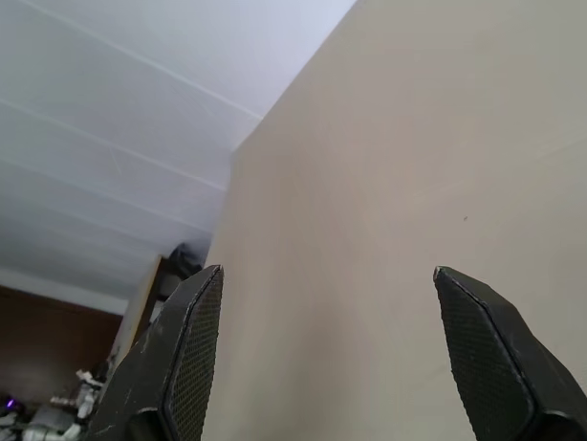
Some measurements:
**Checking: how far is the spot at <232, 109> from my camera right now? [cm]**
82.2 centimetres or so.

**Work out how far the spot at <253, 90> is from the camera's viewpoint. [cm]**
Roughly 77.0 centimetres.

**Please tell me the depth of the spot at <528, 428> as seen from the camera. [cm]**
Maybe 6.4 centimetres.

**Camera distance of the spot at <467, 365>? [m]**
Close to 0.086 metres.

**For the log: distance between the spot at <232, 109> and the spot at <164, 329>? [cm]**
About 80.0 centimetres.

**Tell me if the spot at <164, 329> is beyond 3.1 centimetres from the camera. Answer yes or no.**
Yes

